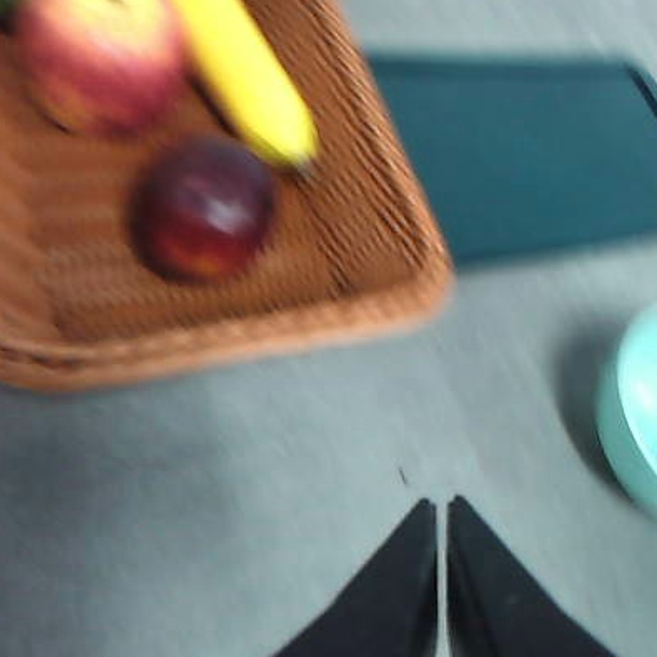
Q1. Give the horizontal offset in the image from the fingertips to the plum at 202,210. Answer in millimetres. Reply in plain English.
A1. Centering the tool tip on the plum at 202,210 calls for a sideways translation of 99 millimetres to the left.

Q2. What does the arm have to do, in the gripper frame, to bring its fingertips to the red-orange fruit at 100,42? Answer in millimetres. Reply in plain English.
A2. In the end effector's own frame, reaching the red-orange fruit at 100,42 takes a move of 145 millimetres to the left, 76 millimetres up and 237 millimetres forward.

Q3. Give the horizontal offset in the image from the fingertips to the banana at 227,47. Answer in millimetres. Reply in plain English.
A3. Centering the tool tip on the banana at 227,47 calls for a sideways translation of 108 millimetres to the left.

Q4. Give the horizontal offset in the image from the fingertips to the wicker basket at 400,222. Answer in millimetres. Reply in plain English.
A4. Centering the tool tip on the wicker basket at 400,222 calls for a sideways translation of 22 millimetres to the left.

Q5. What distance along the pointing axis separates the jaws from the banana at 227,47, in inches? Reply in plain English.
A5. The along-axis distance from the fingertips to the banana at 227,47 works out to 11.6 inches.

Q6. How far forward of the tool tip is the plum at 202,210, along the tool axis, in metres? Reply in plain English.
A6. Along where the gripper points, the separation between its tips and the plum at 202,210 is 0.202 metres.

